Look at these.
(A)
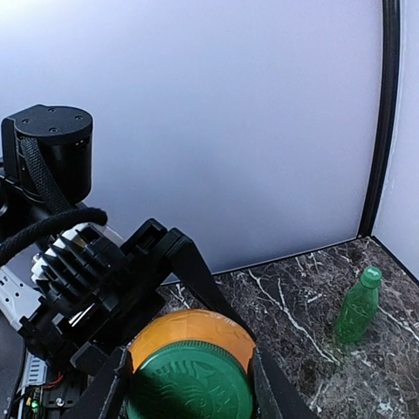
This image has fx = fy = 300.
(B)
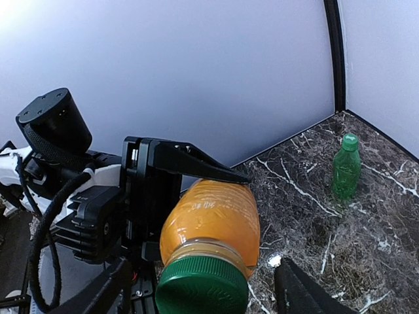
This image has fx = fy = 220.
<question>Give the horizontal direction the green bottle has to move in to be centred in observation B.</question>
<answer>left</answer>
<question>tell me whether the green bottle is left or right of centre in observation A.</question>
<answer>right</answer>
